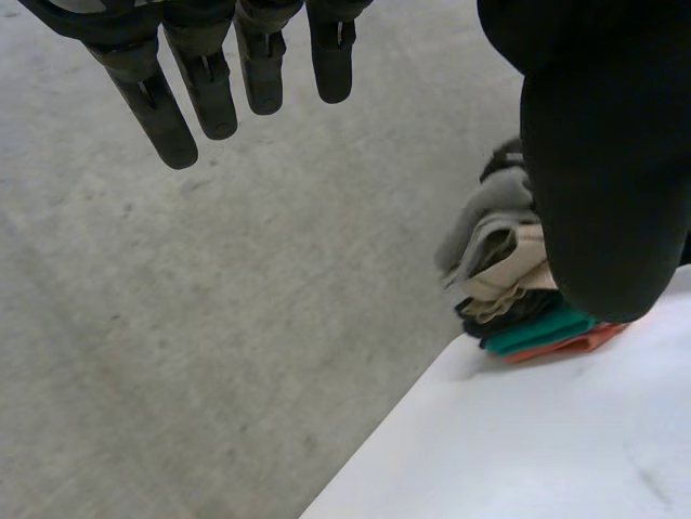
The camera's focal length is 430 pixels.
the spot at (351, 158) depth (from camera): 101.8 centimeters
measured depth of the spot at (495, 207): 57.5 centimeters
direct distance the spot at (57, 121)–the spot at (535, 491): 85.0 centimeters
the spot at (535, 491) depth estimate: 41.4 centimeters
the spot at (495, 207)–the spot at (304, 407) distance: 46.5 centimeters
distance camera to the spot at (221, 399): 67.9 centimeters
camera-to-spot at (320, 405) distance: 76.4 centimeters
measured depth of the spot at (57, 121): 69.5 centimeters
